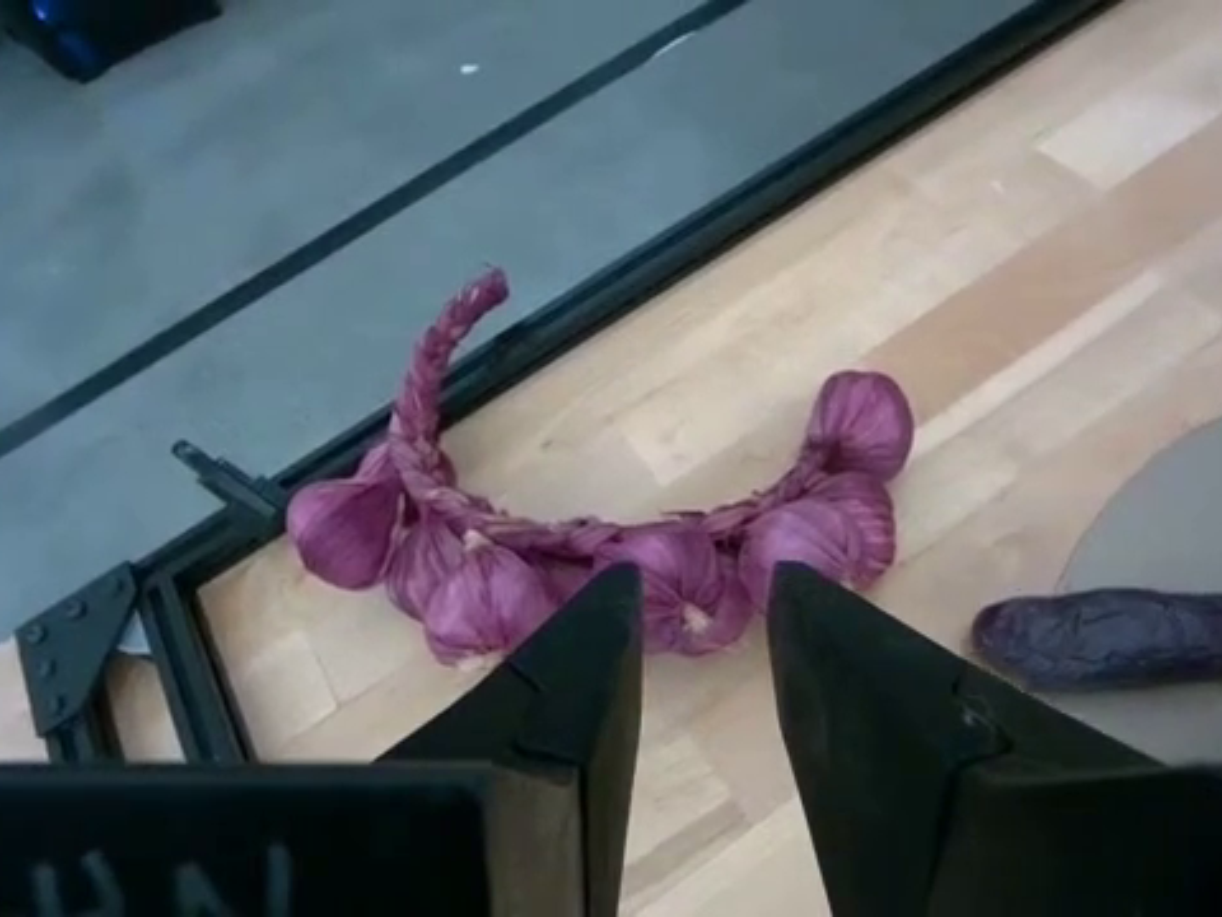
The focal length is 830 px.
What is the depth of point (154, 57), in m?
2.46
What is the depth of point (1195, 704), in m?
0.31
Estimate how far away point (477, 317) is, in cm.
42.4
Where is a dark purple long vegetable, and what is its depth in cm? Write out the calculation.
Location: (1187, 632)
Edge pixels: (1198, 594), (1202, 678)
Size in the image = sqrt((1202 - 1198)^2 + (678 - 594)^2) = 84 px
True size: about 3.1 cm
Depth = focal length * true size / size in the image = 830 * 3.1 / 84 = 30.6 cm
